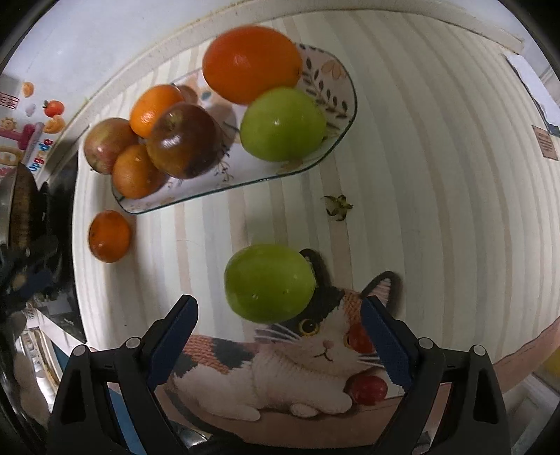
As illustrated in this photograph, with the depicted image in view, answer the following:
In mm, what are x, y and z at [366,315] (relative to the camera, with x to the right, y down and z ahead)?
(47, 41, 102)

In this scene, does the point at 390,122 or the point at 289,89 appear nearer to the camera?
the point at 289,89

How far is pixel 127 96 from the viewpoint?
0.249 meters

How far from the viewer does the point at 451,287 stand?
0.135 meters

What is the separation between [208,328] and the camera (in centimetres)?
18.7

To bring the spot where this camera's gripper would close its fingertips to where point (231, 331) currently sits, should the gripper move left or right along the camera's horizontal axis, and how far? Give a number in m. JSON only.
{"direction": "left", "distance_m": 0.043}

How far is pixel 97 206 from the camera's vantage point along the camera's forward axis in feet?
0.808

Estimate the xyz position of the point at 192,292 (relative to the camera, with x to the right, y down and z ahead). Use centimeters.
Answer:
(-8.2, 5.3, 19.3)

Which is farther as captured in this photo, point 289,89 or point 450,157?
point 450,157

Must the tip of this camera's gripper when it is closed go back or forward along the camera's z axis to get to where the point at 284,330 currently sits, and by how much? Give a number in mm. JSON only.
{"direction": "forward", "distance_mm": 40}

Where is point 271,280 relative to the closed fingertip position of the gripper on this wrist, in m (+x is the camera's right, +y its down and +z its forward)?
(-0.005, -0.012, -0.003)

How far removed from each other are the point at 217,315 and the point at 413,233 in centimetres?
18.4

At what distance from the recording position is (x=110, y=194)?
0.237m

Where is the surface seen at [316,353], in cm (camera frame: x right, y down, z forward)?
(3.3, 9.7, 16.1)

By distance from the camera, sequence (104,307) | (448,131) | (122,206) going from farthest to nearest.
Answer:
(104,307) → (122,206) → (448,131)

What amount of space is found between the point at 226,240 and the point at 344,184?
0.109 m

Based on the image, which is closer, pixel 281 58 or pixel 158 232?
pixel 281 58

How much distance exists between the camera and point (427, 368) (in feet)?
0.162

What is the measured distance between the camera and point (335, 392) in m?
0.154

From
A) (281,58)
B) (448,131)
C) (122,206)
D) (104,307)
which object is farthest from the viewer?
(104,307)

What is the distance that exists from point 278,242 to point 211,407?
0.682 ft

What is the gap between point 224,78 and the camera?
4.88 inches

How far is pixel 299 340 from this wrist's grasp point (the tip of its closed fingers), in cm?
6.3

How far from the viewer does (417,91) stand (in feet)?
0.472

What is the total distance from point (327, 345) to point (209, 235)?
5.50 inches

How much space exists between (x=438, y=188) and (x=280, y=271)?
0.147 meters

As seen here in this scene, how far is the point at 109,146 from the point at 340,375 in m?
0.307
